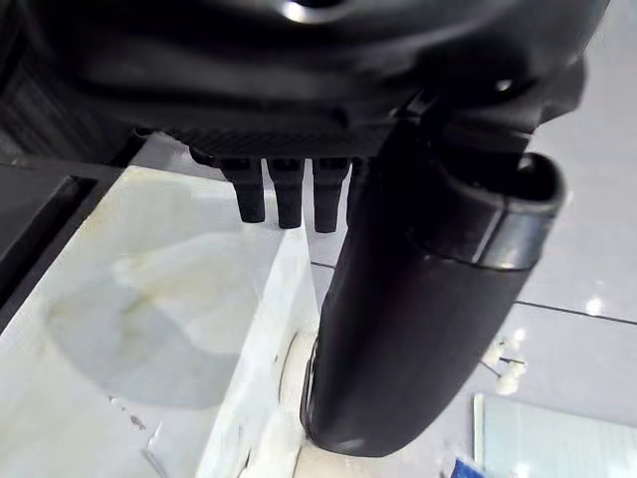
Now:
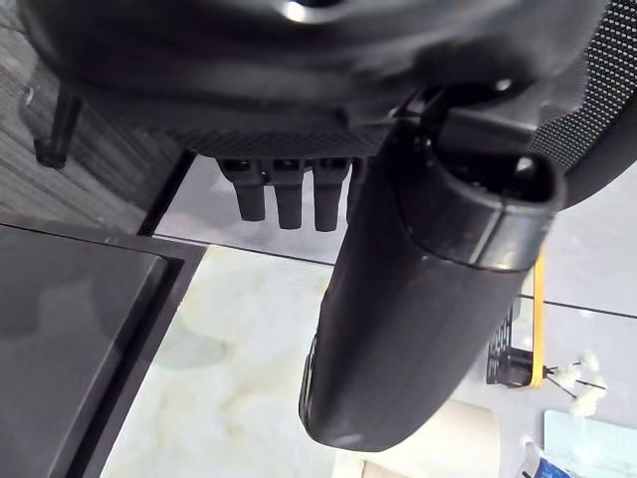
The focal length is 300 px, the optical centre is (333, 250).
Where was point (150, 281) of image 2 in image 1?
[57, 199]
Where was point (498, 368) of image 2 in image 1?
hidden
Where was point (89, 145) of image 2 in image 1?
[17, 112]
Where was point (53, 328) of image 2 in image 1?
out of view
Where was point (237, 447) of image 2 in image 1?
[132, 345]
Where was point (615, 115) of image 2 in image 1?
hidden
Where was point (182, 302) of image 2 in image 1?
[90, 217]
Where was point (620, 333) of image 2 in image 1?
[539, 320]
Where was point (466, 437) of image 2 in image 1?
hidden
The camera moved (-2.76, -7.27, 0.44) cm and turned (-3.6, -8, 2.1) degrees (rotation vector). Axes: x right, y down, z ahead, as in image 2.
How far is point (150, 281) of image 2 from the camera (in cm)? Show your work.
Match in image 1: (57, 199)
Lens distortion: small
Corrected for the turn = (57, 199) rotated by (3.6, 8, -2.1) degrees = (122, 194)
Shift in y = 194 - 281 = -87 px
Pixels from centre = 194 - 250 = -56 px
Depth = (focal length * move down - pixels from centre * move ahead) / shift = (300 * (-7.27) - (-56) * 0.44) / (-87) = (-2181 - (-24.64)) / (-87) = -2156.36 / (-87) = 24.8 cm
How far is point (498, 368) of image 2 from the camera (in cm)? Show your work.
Match in image 1: hidden, so can't triangulate
Depth by eye ~ 56.4 cm
